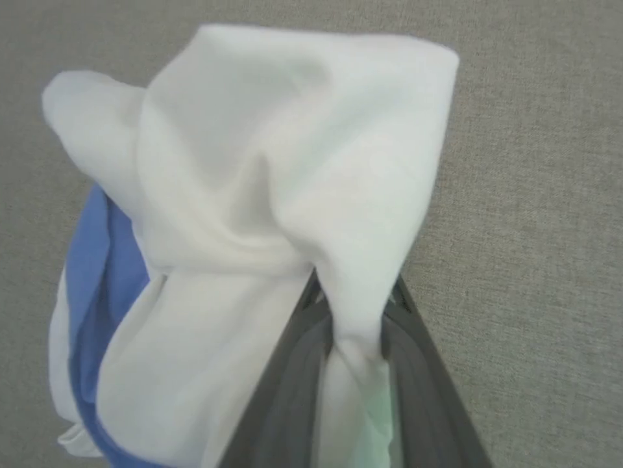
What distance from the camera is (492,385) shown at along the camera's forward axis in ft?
0.413

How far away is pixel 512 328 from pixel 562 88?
0.401 feet

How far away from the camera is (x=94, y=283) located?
122 mm

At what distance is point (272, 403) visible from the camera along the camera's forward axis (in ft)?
0.188

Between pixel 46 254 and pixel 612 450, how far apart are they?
30.3 centimetres

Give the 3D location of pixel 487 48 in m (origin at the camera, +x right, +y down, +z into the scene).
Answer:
(0.095, -0.101, 0.163)

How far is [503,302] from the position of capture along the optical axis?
0.131m

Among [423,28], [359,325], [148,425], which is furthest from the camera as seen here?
[423,28]

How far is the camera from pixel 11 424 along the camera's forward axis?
198 mm

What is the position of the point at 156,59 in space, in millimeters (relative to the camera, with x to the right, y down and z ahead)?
(-102, -116, 222)

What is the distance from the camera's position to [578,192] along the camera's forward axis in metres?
0.133

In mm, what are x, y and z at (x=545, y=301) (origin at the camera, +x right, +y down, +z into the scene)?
(99, 29, 126)

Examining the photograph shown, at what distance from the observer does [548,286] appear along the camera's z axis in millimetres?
127

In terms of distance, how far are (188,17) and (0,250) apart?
7.81 inches

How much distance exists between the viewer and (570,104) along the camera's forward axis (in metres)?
0.144

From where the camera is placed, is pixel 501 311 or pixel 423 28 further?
pixel 423 28

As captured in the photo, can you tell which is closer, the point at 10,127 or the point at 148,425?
the point at 148,425

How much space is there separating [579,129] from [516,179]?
40mm

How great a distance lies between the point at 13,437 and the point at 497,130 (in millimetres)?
321

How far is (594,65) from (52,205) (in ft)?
1.055

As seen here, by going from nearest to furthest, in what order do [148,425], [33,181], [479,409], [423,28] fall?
1. [148,425]
2. [479,409]
3. [423,28]
4. [33,181]

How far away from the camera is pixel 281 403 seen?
0.058 meters

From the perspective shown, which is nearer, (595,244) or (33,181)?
(595,244)
